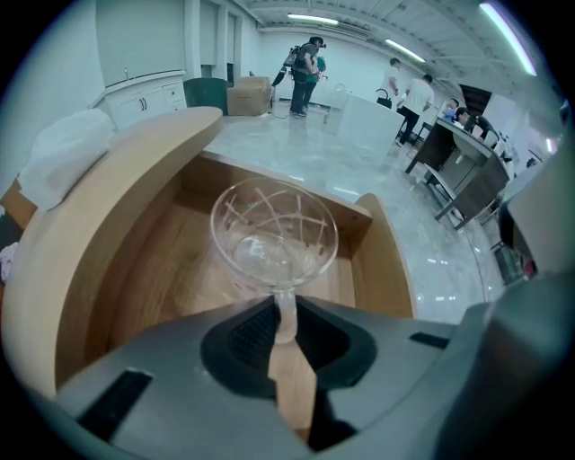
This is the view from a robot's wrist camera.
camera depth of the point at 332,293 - 0.176 meters
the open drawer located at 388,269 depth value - 0.140 meters
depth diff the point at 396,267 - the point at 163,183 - 0.060 meters
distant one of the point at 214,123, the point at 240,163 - the point at 240,163
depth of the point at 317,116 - 2.270 meters
